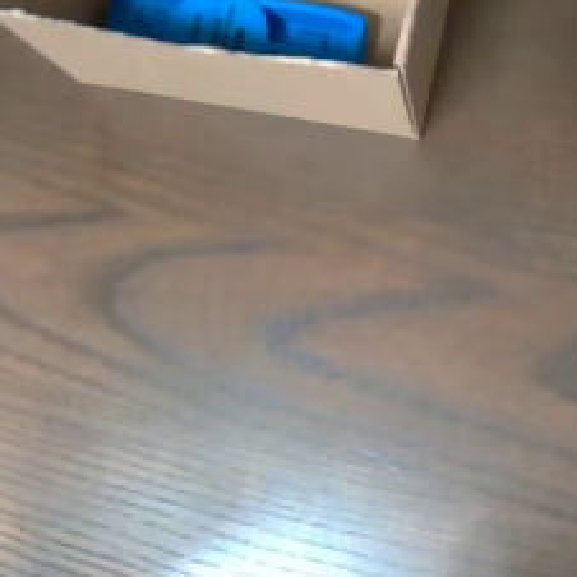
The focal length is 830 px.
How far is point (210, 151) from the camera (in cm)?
43.7
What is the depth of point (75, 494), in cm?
42.0
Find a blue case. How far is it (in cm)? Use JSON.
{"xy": [174, 11], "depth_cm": 42.3}
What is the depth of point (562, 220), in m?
0.403
